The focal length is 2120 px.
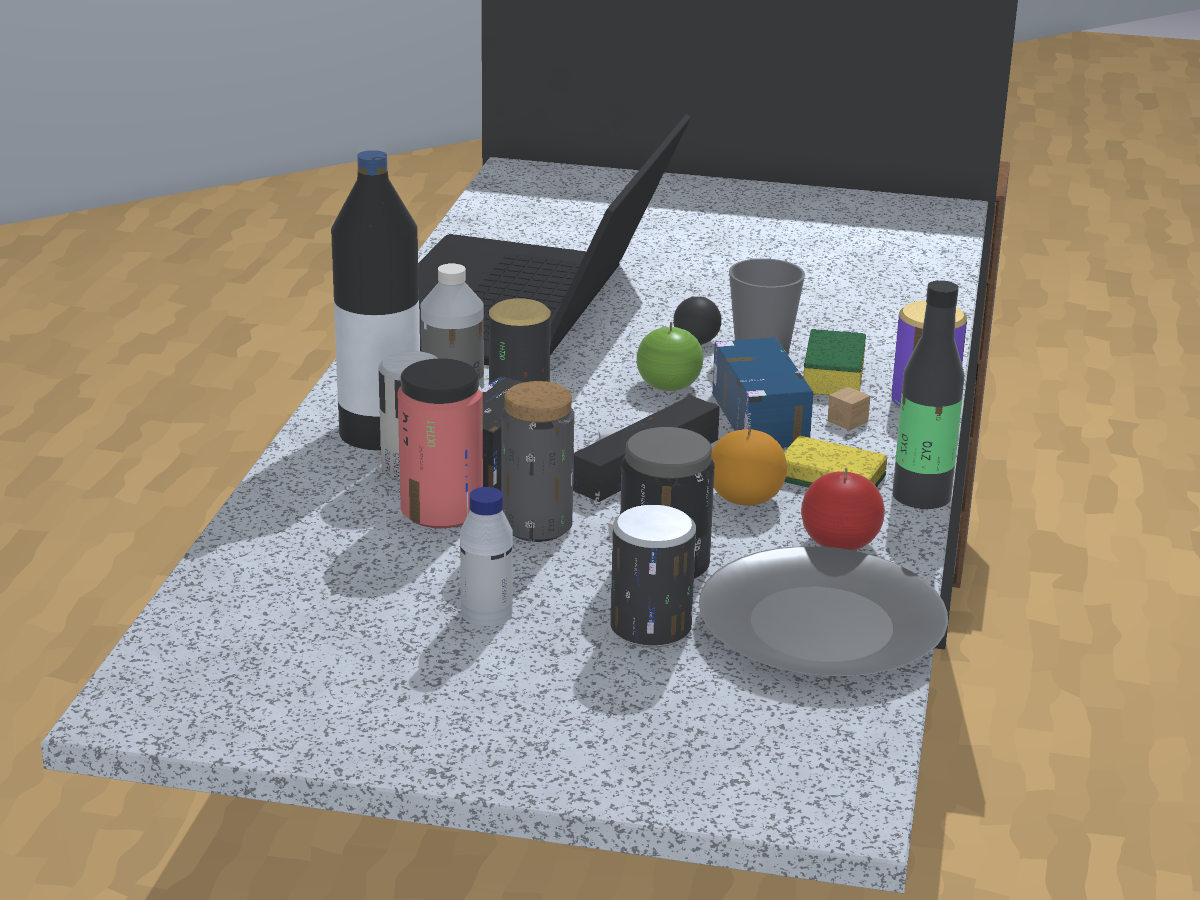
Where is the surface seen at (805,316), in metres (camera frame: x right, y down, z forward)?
(0.249, -0.162, 2.571)

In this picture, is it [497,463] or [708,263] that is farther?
[708,263]

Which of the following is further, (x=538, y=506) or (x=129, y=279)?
(x=129, y=279)

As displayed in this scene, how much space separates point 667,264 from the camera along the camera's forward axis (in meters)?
2.711

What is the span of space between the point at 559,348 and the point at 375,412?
0.331 metres

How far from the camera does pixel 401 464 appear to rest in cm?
207.4

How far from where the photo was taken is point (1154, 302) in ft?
14.834

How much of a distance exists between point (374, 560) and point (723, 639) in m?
0.364

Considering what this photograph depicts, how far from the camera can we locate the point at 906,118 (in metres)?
2.913

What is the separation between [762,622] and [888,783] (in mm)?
254

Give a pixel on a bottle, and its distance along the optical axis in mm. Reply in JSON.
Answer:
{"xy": [930, 407], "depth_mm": 2090}

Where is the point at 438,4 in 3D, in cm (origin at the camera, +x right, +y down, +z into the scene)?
(-39.4, -108.6, 516.3)

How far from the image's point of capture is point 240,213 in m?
4.880

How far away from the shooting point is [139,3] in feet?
15.588

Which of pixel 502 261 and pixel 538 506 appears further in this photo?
pixel 502 261

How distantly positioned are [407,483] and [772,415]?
0.410m

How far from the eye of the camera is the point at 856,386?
236.2 cm

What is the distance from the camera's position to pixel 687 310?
8.068ft
